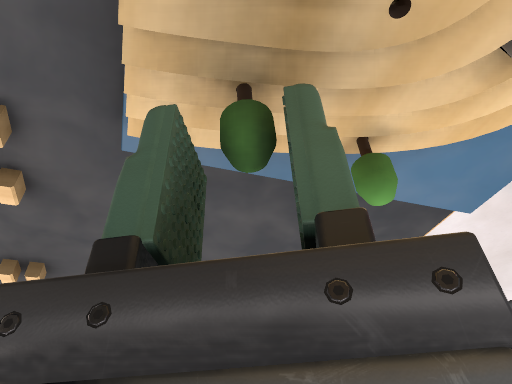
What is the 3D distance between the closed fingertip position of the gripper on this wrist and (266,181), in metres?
0.136

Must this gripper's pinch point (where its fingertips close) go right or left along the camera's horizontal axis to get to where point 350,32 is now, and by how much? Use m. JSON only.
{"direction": "right", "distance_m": 0.035}

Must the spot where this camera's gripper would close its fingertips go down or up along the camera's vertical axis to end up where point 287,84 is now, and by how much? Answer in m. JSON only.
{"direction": "up", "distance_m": 0.021}

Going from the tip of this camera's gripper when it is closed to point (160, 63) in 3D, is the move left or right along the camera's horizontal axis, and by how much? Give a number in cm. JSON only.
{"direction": "left", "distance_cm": 2.8}

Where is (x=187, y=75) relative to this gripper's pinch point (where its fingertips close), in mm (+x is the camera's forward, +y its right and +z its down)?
(13, -21, -26)

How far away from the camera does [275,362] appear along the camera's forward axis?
0.186 ft

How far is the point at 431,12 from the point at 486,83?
0.198 feet

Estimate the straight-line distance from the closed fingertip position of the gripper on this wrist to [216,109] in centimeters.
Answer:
4.3

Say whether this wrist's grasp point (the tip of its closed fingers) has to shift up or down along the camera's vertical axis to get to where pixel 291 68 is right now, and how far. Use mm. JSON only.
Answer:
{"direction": "up", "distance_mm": 26}

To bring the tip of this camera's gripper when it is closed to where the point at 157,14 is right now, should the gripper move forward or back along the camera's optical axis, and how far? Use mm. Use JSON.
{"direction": "back", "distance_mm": 23}

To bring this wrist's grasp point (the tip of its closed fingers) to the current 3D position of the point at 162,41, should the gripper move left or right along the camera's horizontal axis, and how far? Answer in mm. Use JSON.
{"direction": "left", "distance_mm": 26}

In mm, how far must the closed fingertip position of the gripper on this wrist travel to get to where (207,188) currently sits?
143

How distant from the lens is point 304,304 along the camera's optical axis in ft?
0.202

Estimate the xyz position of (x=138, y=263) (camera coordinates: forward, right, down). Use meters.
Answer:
(0.081, -0.026, 0.016)

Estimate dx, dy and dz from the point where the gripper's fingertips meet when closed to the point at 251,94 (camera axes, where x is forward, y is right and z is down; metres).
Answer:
(0.015, 0.004, -0.020)

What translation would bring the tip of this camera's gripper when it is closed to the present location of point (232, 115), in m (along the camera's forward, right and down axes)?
(-0.005, -0.002, -0.007)

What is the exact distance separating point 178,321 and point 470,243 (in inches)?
2.07

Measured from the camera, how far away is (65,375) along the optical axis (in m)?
0.061

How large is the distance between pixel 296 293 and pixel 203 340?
17 millimetres

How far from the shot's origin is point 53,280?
73 millimetres
